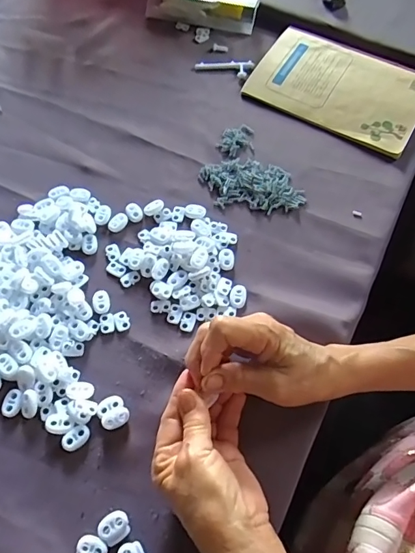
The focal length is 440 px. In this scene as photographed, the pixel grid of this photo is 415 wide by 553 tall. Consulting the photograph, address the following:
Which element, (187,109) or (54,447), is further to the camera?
(187,109)

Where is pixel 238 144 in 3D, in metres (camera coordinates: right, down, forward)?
(0.036, -0.155, 0.517)

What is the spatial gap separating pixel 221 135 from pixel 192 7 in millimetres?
232

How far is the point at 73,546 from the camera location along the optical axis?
335 mm

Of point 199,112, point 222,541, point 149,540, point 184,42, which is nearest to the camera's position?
point 222,541

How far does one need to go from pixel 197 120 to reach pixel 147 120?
0.062 metres

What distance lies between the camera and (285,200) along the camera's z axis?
0.479 metres

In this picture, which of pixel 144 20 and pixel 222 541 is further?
pixel 144 20

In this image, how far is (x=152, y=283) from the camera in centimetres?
42.9

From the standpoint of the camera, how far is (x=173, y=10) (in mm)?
629

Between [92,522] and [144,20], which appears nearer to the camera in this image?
[92,522]

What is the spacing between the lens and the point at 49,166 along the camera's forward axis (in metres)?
0.506

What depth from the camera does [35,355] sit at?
0.394 metres

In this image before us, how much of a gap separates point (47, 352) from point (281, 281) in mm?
226

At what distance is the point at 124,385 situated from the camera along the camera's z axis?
1.277ft

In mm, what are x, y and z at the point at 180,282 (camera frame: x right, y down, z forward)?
(-26, 5, 429)

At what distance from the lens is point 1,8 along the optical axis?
647 millimetres

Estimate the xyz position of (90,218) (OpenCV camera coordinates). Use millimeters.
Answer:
(-121, -61, 463)

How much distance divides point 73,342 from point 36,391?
49mm

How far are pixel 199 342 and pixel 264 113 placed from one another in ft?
1.094

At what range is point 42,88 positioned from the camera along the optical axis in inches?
22.37

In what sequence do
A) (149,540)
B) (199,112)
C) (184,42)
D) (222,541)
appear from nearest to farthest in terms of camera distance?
1. (222,541)
2. (149,540)
3. (199,112)
4. (184,42)

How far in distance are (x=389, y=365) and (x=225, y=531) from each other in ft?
0.580
